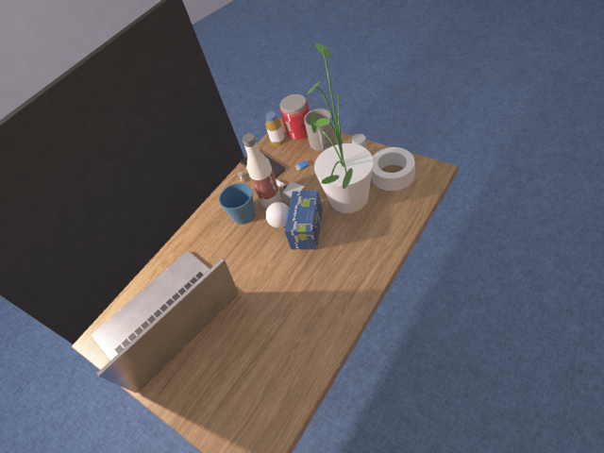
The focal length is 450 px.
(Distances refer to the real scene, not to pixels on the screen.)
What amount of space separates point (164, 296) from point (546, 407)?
1320mm

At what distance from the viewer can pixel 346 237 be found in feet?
3.672

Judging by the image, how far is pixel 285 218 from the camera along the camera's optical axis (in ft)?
3.724

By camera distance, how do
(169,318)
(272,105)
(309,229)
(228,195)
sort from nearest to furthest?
(169,318) < (309,229) < (228,195) < (272,105)

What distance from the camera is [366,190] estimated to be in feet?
3.655

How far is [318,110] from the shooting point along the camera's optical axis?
1302 millimetres

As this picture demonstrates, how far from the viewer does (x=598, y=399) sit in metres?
1.504

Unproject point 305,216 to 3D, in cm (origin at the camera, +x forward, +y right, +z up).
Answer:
(108.4, 0.8, 2.4)

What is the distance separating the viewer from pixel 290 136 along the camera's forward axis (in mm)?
1372

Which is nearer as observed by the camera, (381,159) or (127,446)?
(381,159)

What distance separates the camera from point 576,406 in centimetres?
150.4

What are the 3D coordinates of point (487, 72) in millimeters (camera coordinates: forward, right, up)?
(2634, 1093, 910)

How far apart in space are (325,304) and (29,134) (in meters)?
0.838

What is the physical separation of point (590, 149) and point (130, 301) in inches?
85.07

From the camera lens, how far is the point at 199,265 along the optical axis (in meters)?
1.136

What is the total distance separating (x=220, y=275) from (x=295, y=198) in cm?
30.2

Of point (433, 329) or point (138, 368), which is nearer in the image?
point (138, 368)
